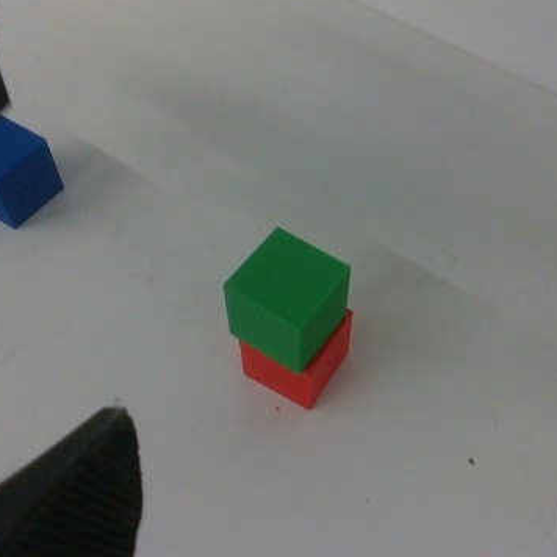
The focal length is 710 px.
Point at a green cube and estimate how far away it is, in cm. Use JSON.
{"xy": [287, 288], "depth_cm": 37.4}
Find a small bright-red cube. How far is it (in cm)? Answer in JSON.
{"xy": [296, 385], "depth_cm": 42.8}
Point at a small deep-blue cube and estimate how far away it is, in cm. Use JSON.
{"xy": [0, 163], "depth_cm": 48.0}
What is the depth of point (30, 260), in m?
0.501
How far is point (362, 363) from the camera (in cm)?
46.7
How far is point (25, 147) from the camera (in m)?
0.489
